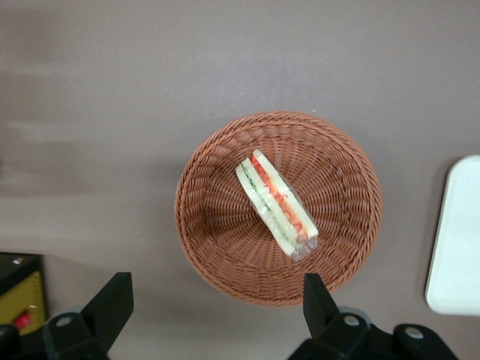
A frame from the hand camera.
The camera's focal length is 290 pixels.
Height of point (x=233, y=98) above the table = 0.0 inches.
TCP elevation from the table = 11.8 inches.
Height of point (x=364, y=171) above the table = 2.3 inches.
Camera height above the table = 17.6 inches.
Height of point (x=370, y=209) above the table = 2.1 inches.
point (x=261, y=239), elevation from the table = 0.6 inches.
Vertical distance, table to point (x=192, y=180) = 1.8 inches.
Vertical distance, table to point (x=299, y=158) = 0.6 inches.
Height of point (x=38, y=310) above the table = 1.1 inches.
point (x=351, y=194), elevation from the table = 1.0 inches.
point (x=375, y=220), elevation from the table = 2.2 inches.
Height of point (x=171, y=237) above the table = 0.0 inches.
